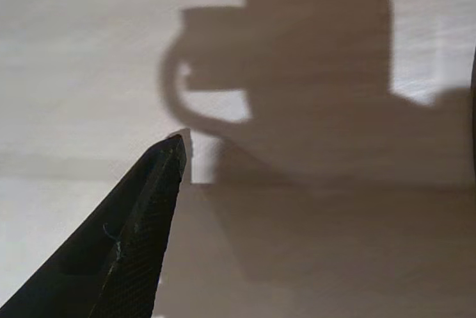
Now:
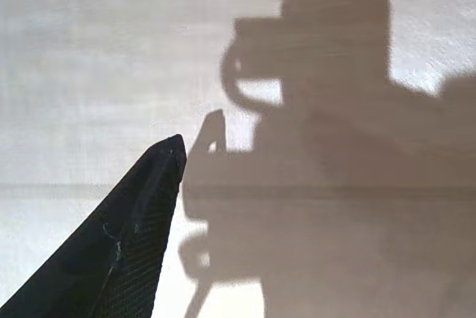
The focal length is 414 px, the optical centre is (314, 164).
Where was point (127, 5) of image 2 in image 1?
out of view
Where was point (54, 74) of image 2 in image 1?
out of view
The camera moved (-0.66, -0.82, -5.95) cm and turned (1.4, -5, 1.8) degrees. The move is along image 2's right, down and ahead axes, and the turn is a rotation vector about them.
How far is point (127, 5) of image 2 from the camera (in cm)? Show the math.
Match in image 1: out of view, so can't triangulate
Depth by eye: about 16.9 cm
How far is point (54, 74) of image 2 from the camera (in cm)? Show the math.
Match in image 1: out of view, so can't triangulate
Depth by eye: about 17.5 cm
